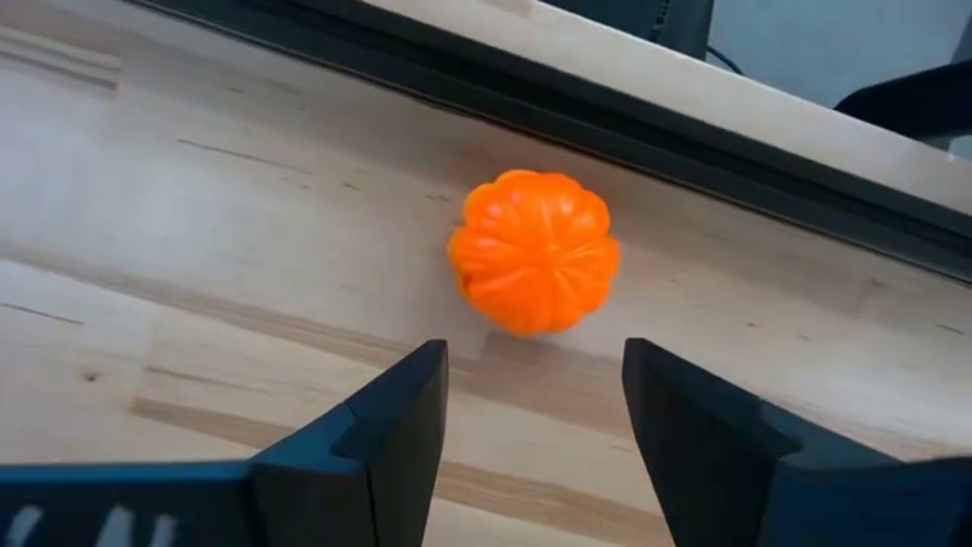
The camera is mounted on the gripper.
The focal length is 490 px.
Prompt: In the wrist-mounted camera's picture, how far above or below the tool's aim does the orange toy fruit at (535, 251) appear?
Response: 12 mm up.

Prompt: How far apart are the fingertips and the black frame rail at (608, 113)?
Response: Approximately 101 mm.

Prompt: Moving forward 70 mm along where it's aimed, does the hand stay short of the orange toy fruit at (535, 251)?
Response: No.

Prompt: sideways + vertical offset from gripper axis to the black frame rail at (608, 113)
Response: 29 mm right and 49 mm up.

